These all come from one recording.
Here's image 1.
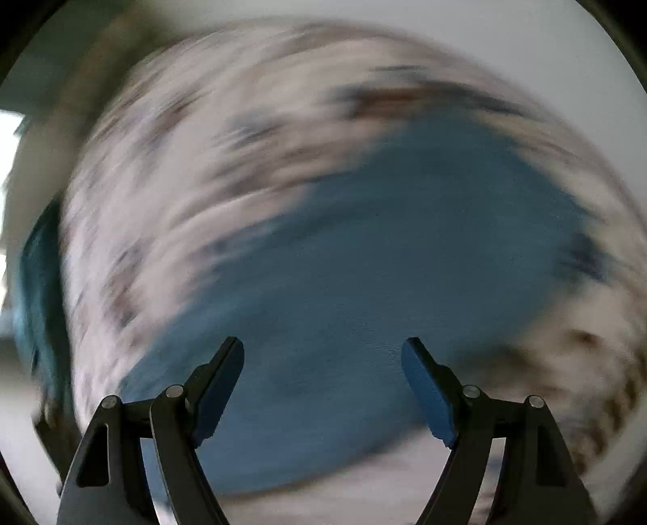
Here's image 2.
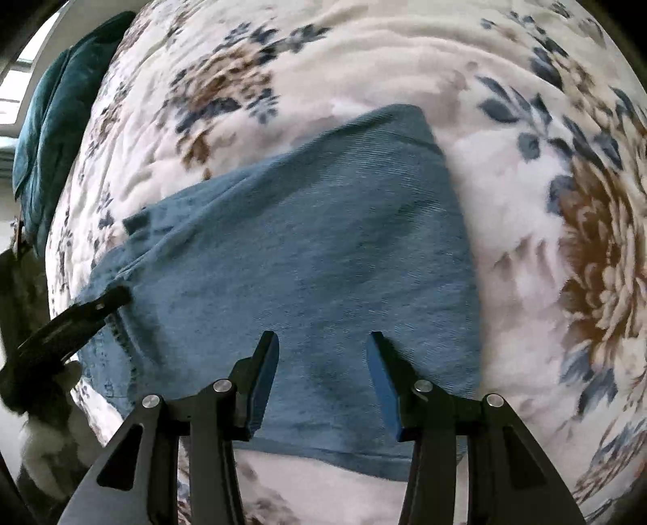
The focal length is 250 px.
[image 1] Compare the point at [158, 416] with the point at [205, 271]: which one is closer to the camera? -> The closer one is the point at [158, 416].
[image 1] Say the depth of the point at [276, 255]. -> Around 19.6 cm.
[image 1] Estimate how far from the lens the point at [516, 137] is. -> I'd say 13.2 cm.
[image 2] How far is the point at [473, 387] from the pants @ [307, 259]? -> Looks like 11.3 cm.
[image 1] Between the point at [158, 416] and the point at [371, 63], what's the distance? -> It comes to 30.9 cm.
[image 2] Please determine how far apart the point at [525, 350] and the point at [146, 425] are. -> About 17.1 cm, straight-line.
